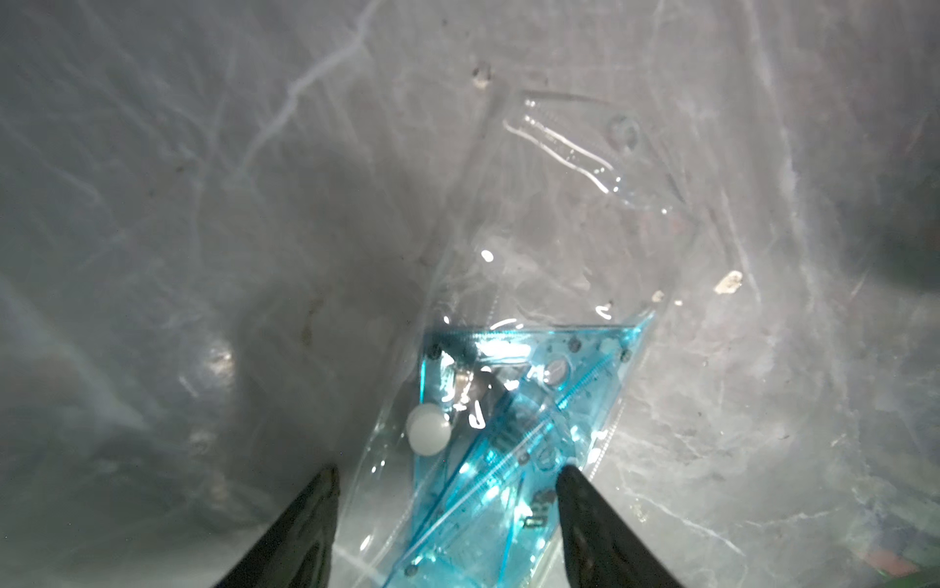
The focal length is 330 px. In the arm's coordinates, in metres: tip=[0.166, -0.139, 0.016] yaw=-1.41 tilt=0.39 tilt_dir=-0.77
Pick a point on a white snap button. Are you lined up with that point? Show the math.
White snap button: pixel (429, 429)
Going straight down, the gripper lands at: (446, 461)
Error right in the picture ≈ -0.006 m
Error up in the picture ≈ 0.013 m
Picture right, in the arm's axes = (cos(yaw), sin(yaw)) = (cos(-1.41), sin(-1.41)) = (0.160, -0.987)
Picture up, in the arm's axes = (-sin(yaw), cos(yaw)) = (0.987, 0.160)
Move = error right × picture right + error up × picture up = -0.006 × (0.160, -0.987) + 0.013 × (0.987, 0.160) = (0.012, 0.008) m
Target = tip + move = (0.166, -0.139) + (0.012, 0.008) = (0.178, -0.131) m
Length of the move = √(0.012² + 0.008²) = 0.014 m
Lined up (within 0.02 m)? 0.014 < 0.02, so yes
